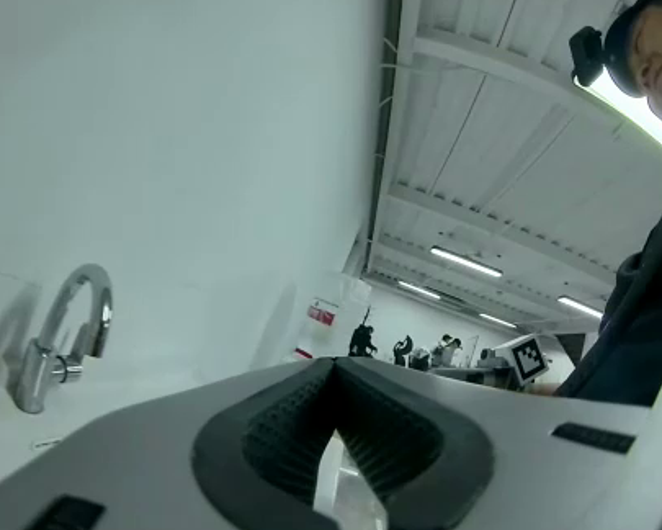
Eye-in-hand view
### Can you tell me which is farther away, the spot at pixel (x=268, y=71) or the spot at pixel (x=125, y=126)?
spot at pixel (x=268, y=71)

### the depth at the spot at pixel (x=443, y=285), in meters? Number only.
5.95

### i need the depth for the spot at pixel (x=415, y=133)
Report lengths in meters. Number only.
2.14

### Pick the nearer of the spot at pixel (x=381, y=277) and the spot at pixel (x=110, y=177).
spot at pixel (x=110, y=177)

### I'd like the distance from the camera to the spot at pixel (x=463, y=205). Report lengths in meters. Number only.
2.90

